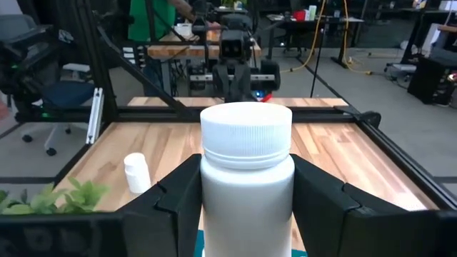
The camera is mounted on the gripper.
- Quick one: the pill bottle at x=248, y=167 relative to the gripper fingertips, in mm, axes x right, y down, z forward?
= (-4, -5, -31)
